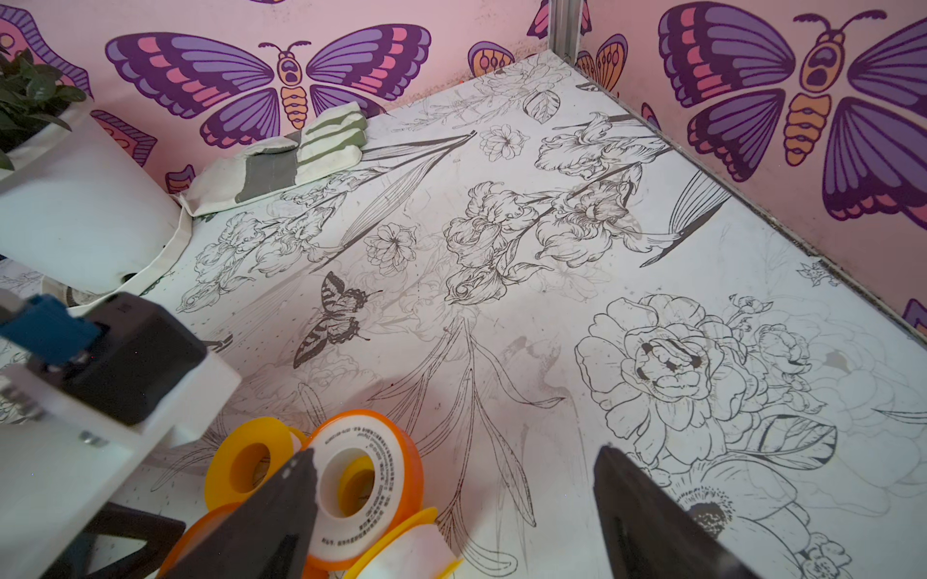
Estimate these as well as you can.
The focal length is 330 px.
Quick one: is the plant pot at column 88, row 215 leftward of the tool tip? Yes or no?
yes
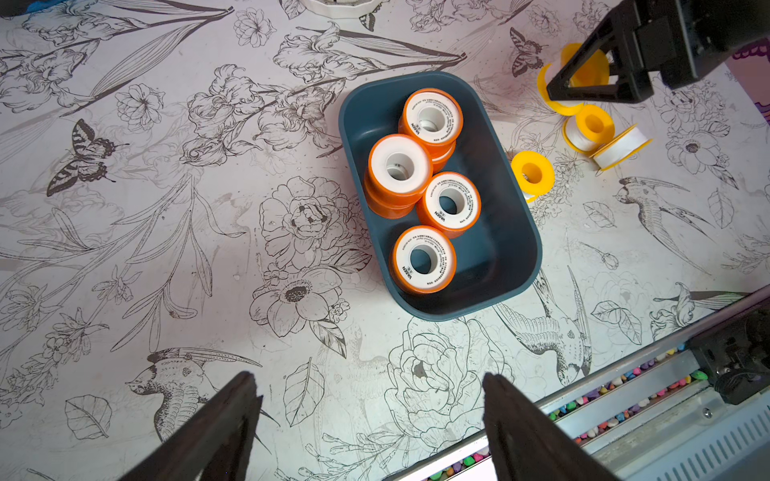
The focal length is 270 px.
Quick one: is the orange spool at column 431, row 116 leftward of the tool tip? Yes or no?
no
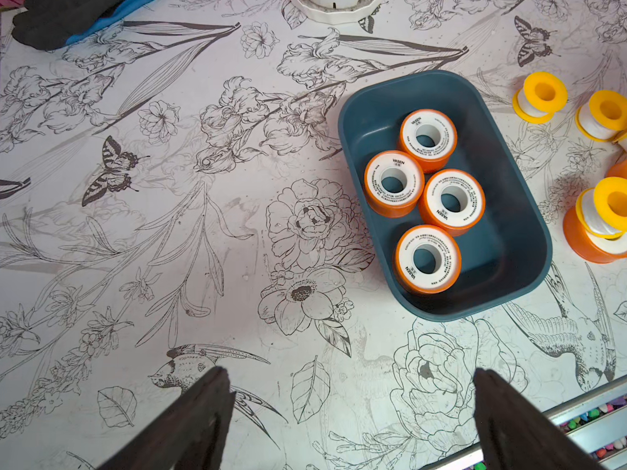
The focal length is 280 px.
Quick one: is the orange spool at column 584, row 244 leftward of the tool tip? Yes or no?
no
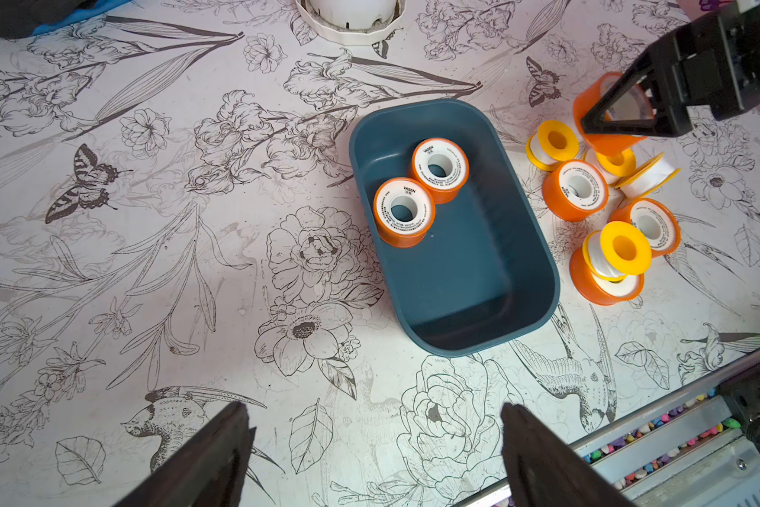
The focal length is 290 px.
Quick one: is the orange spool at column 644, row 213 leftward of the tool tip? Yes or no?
no
